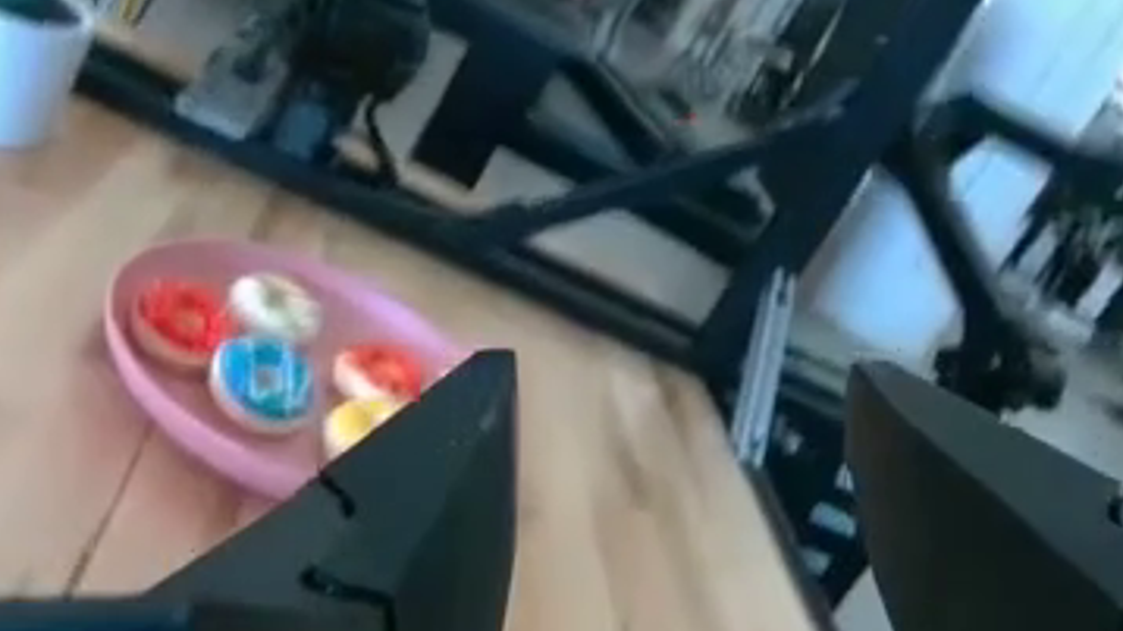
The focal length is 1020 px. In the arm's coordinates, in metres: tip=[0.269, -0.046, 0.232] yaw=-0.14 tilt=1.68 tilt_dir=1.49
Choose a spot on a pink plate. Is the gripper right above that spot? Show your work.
Pink plate: at (170, 387)
Going straight down, the gripper lands: below the image
Error right in the image ≈ -0.110 m
Error up in the image ≈ 0.308 m
Image right, in the arm's axes = (cos(yaw), sin(yaw)) = (cos(-0.14), sin(-0.14)) = (0.990, -0.140)
Image up, in the arm's axes = (-sin(yaw), cos(yaw)) = (0.140, 0.990)
Move = error right · image right + error up · image up = -0.110 · (0.990, -0.140) + 0.308 · (0.140, 0.990) = (-0.066, 0.320) m
New position = tip + move = (0.269, -0.046) + (-0.066, 0.320) = (0.203, 0.274) m
Distance to move = √((-0.066)² + 0.320²) = 0.327 m
Lined up (within 0.02 m)? 0.327 ≥ 0.02, so no
